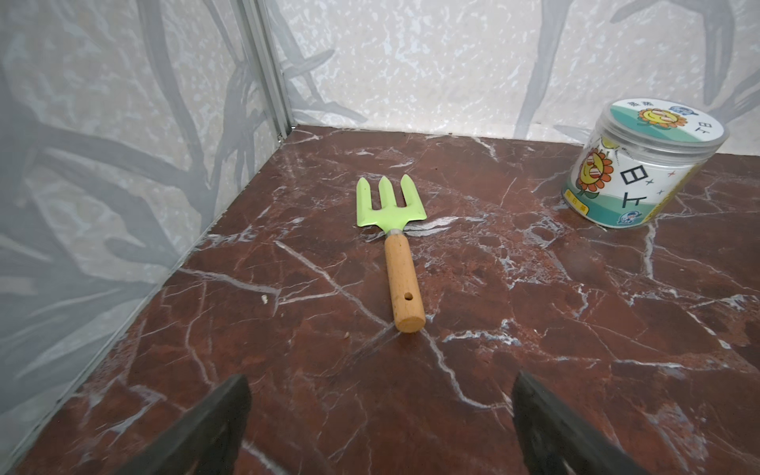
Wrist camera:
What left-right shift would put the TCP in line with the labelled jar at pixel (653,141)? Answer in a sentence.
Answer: Centering the tool tip on the labelled jar calls for a sideways translation of 8.4 inches right.
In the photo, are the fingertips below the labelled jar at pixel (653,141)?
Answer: Yes.
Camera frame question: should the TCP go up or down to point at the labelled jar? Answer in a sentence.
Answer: The gripper, to aim squarely at the labelled jar, must move in the image up.
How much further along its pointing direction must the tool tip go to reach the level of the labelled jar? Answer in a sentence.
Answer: In the gripper's forward direction, the gap from the tips to the labelled jar measures 6.0 inches.
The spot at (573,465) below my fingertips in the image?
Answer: Yes.
